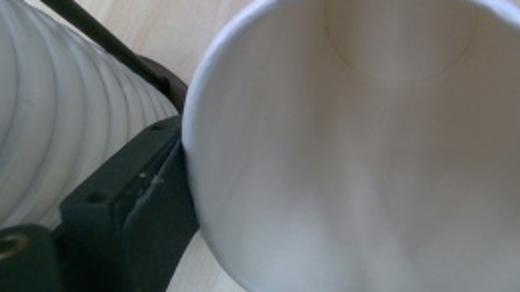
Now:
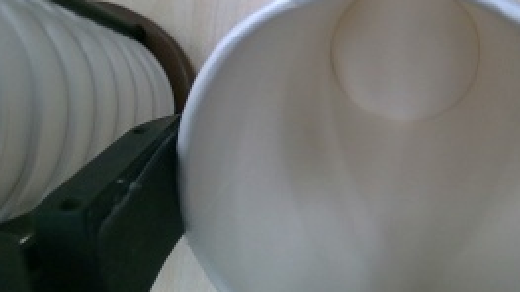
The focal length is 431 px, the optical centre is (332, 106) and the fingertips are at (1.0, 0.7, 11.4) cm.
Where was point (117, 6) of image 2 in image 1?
[146, 59]
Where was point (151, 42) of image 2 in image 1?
[173, 95]
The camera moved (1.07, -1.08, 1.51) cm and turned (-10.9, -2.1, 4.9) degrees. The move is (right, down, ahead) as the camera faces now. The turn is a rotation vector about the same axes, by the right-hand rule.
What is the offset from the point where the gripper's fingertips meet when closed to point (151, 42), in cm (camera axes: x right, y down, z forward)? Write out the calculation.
Same point in image 1: (173, 95)
Lens distortion: small
Corrected for the turn = (173, 95) rotated by (10.9, 2.1, -4.9) degrees = (184, 26)
Shift in x = 184 - 151 = 33 px
Pixels from centre = 184 - 332 = -148 px
Depth = (focal length · move right - pixels from centre · move ahead) / shift = (431 · 1.07 - (-148) · 1.51) / 33 = (461.17 - (-223.48)) / 33 = 684.65 / 33 = 20.7 cm
Right of the camera = (x - centre x) · depth / focal length = (151 - 332) · 20.7 / 431 = -8.7 cm
Down from the camera = (y - centre y) · depth / focal length = (42 - 106) · 20.7 / 431 = -3.1 cm
From the fingertips = (right, down, depth) - fingertips = (-8.7, -3.1, 20.7) - (1.0, 0.7, 11.4) = (-9.7, -3.8, 9.3) cm
Between the fingers? no
